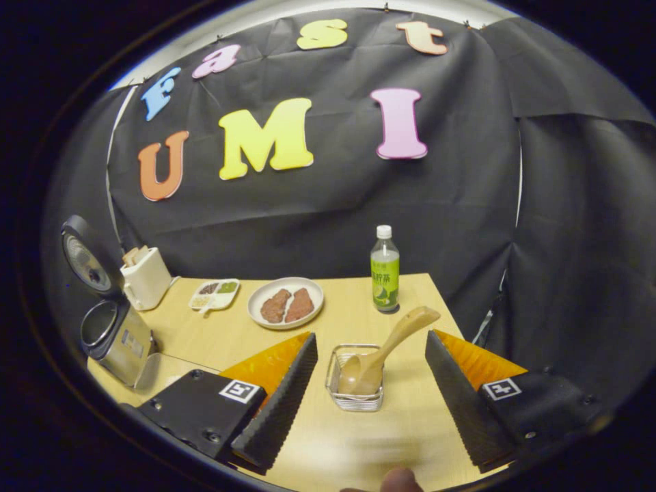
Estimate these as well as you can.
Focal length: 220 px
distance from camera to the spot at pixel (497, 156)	0.557 m
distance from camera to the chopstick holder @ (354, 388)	0.241 m
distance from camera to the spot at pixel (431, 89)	0.527 m
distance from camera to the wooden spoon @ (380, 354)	0.243 m
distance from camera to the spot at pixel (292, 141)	0.677 m
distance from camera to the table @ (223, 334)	0.459 m
